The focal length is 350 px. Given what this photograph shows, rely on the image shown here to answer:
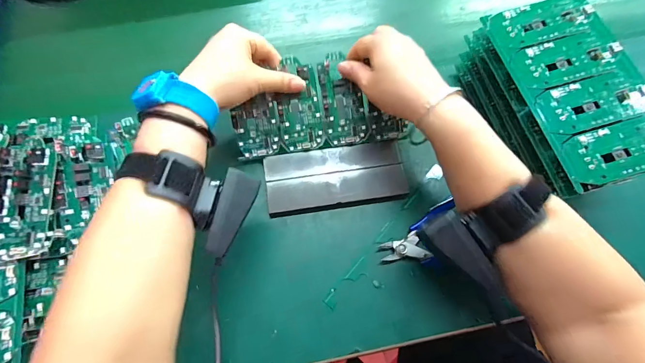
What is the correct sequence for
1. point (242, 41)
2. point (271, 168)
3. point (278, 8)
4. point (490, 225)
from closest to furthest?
point (490, 225) < point (242, 41) < point (271, 168) < point (278, 8)

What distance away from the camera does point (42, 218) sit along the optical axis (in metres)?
0.29

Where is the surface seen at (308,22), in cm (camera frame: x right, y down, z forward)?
(-1.9, -21.5, 47.0)

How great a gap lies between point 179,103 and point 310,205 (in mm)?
160

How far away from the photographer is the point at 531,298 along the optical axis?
10.61 inches

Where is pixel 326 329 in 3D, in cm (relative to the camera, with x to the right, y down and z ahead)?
(0.4, 14.2, 33.3)

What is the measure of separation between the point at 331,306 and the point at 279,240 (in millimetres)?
84

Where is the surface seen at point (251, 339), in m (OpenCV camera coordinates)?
(-0.067, 0.147, 0.326)

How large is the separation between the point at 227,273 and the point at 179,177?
13.0 cm

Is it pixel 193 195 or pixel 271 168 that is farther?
pixel 271 168

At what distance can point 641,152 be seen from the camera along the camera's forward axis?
0.29 m

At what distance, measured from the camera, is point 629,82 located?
0.32 meters

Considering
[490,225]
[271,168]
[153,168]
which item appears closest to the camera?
[153,168]

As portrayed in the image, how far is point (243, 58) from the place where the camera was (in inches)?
12.30

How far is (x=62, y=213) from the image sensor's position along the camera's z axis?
0.30m

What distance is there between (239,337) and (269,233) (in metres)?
0.10

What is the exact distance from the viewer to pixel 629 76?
316mm

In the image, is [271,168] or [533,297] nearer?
[533,297]

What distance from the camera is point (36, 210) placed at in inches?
11.28

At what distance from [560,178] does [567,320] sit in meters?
0.12

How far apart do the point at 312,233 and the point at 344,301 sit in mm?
74

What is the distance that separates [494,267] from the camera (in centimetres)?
28.2

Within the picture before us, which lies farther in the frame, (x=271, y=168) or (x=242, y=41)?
(x=271, y=168)
